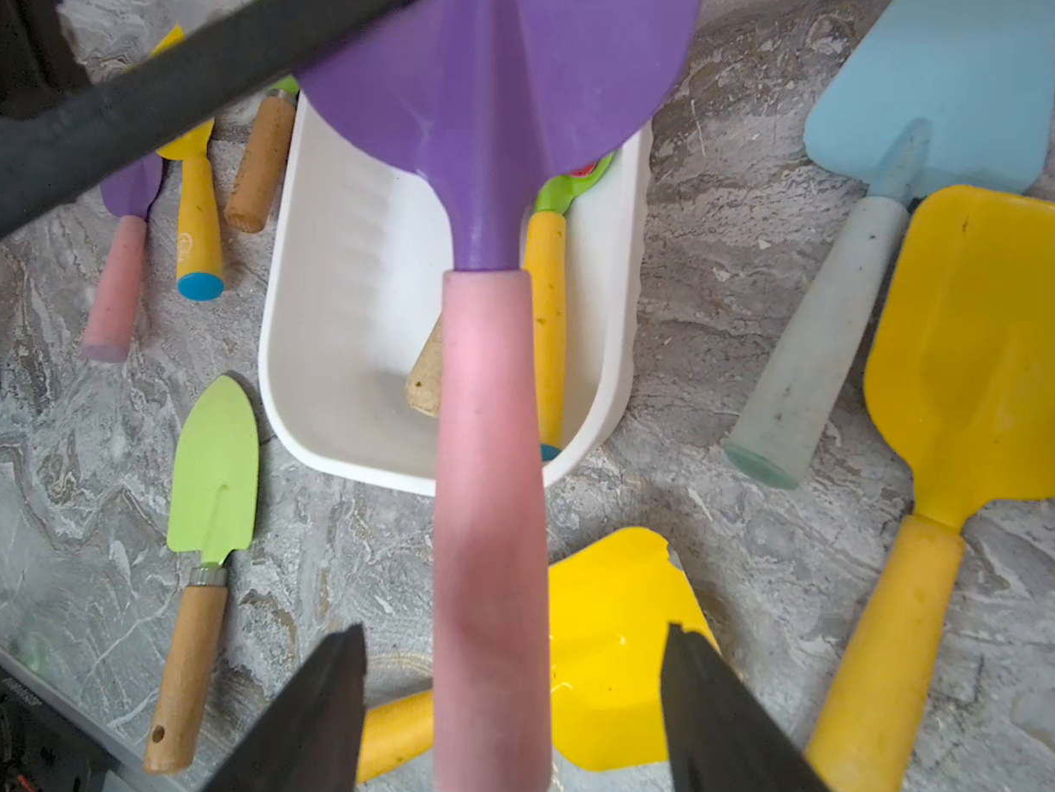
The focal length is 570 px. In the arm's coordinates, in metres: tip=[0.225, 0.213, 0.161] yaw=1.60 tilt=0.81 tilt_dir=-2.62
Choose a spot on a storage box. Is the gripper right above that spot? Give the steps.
Storage box: pixel (352, 272)
Where the gripper would land: (544, 648)
Error right in the picture ~ -0.157 m
Error up in the picture ~ 0.124 m
Picture right, in the arm's axes = (cos(yaw), sin(yaw)) = (cos(1.60), sin(1.60)) = (-0.029, 1.000)
Picture up, in the arm's axes = (-sin(yaw), cos(yaw)) = (-1.000, -0.029)
Move = error right * picture right + error up * picture up = -0.157 * (-0.029, 1.000) + 0.124 * (-1.000, -0.029) = (-0.119, -0.161) m
New position = tip + move = (0.225, 0.213) + (-0.119, -0.161) = (0.106, 0.052) m
Length of the move = sqrt((-0.119)**2 + (-0.161)**2) = 0.200 m
Lined up (within 0.02 m)? 0.200 >= 0.02, so no
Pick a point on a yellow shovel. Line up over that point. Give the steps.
Yellow shovel: pixel (1038, 343)
Where the gripper would land: (544, 648)
Error right in the picture ~ 0.114 m
Error up in the picture ~ 0.068 m
Picture right, in the arm's axes = (cos(yaw), sin(yaw)) = (cos(1.60), sin(1.60)) = (-0.029, 1.000)
Picture up, in the arm's axes = (-sin(yaw), cos(yaw)) = (-1.000, -0.029)
Move = error right * picture right + error up * picture up = 0.114 * (-0.029, 1.000) + 0.068 * (-1.000, -0.029) = (-0.071, 0.112) m
New position = tip + move = (0.225, 0.213) + (-0.071, 0.112) = (0.154, 0.325) m
Length of the move = sqrt((-0.071)**2 + 0.112**2) = 0.133 m
Lined up to begin with (within 0.02 m)? 0.133 >= 0.02, so no
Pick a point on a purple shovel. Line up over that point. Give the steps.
Purple shovel: pixel (485, 96)
Where the gripper would land: (544, 648)
Error right in the picture ~ 0.002 m
Error up in the picture ~ 0.088 m
Picture right, in the arm's axes = (cos(yaw), sin(yaw)) = (cos(1.60), sin(1.60)) = (-0.029, 1.000)
Picture up, in the arm's axes = (-sin(yaw), cos(yaw)) = (-1.000, -0.029)
Move = error right * picture right + error up * picture up = 0.002 * (-0.029, 1.000) + 0.088 * (-1.000, -0.029) = (-0.088, -0.001) m
New position = tip + move = (0.225, 0.213) + (-0.088, -0.001) = (0.137, 0.212) m
Length of the move = sqrt((-0.088)**2 + (-0.001)**2) = 0.088 m
Lined up to begin with (within 0.02 m)? 0.088 >= 0.02, so no
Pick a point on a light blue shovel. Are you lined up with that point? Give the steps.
Light blue shovel: pixel (947, 60)
Where the gripper would land: (544, 648)
Error right in the picture ~ 0.103 m
Error up in the picture ~ 0.166 m
Picture right, in the arm's axes = (cos(yaw), sin(yaw)) = (cos(1.60), sin(1.60)) = (-0.029, 1.000)
Picture up, in the arm's axes = (-sin(yaw), cos(yaw)) = (-1.000, -0.029)
Move = error right * picture right + error up * picture up = 0.103 * (-0.029, 1.000) + 0.166 * (-1.000, -0.029) = (-0.169, 0.098) m
New position = tip + move = (0.225, 0.213) + (-0.169, 0.098) = (0.056, 0.311) m
Length of the move = sqrt((-0.169)**2 + 0.098**2) = 0.195 m
Lined up (within 0.02 m)? 0.195 >= 0.02, so no
